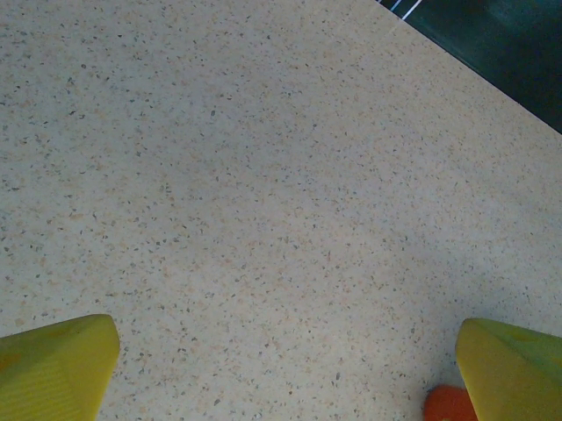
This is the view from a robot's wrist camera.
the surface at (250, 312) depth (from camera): 253 millimetres.
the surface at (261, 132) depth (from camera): 296 millimetres.
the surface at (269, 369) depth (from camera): 247 millimetres.
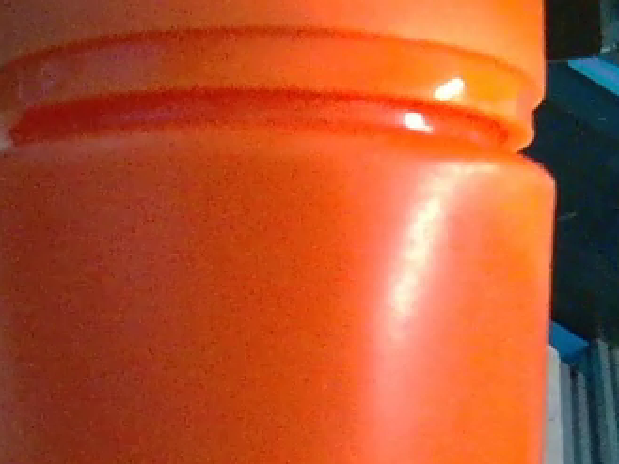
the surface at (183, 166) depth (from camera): 46 millimetres.
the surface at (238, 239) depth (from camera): 46 millimetres.
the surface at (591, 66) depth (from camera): 629 millimetres.
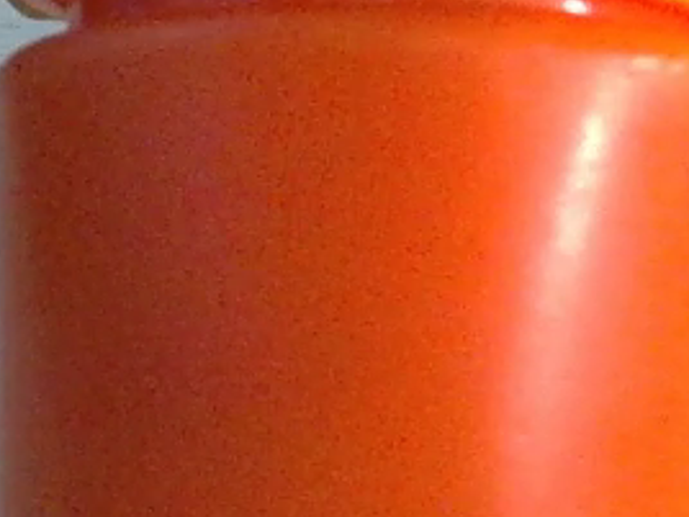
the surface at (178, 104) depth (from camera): 48 millimetres.
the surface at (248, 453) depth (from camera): 49 millimetres.
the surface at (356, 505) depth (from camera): 48 millimetres.
